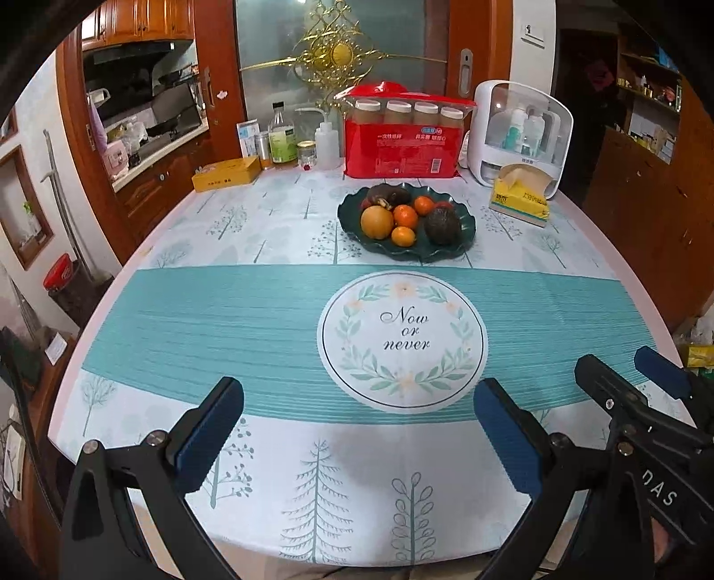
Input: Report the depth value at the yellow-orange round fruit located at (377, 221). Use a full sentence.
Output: From the lens, the yellow-orange round fruit located at (377, 221) is about 404 millimeters away.
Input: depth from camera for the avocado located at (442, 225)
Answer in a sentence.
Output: The camera's distance to the avocado located at (442, 225) comes out to 386 millimeters.
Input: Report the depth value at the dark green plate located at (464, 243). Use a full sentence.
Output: The dark green plate located at (464, 243) is at a depth of 426 millimeters.
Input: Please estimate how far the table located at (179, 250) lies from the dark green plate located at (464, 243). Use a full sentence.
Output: The vector from the table located at (179, 250) to the dark green plate located at (464, 243) has a length of 522 millimeters.
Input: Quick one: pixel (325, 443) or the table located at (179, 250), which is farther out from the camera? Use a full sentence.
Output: In this photo, of the table located at (179, 250) and pixel (325, 443), the more distant one is the table located at (179, 250).
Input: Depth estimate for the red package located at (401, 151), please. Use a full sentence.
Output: Along the camera's viewing axis, the red package located at (401, 151) is 555 millimeters out.
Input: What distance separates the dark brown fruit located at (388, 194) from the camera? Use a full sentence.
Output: The depth at the dark brown fruit located at (388, 194) is 446 millimeters.
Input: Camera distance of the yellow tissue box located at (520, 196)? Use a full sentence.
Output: The depth of the yellow tissue box located at (520, 196) is 470 millimeters.
